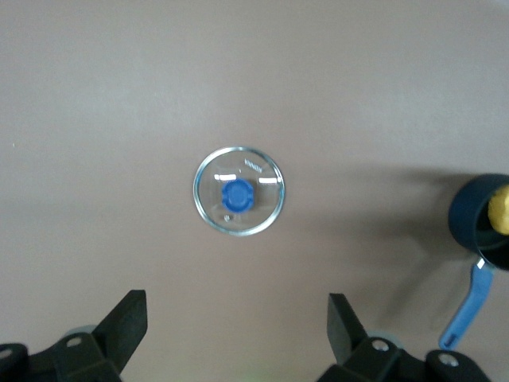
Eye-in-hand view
Operator: what's the forward distance to the blue knob at pixel 237,191 from the fingertips along the gripper's pointing direction
[cm]
Robot: Roughly 37.5 cm
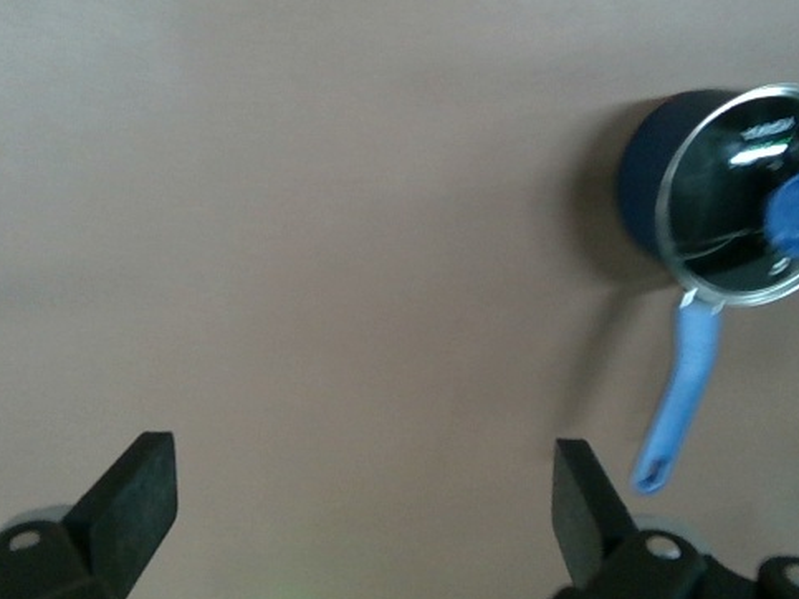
Operator: what's the forward distance to the lid at pixel 761,191 from the fingertips along the gripper's pointing direction
[cm]
Robot: Roughly 33.2 cm
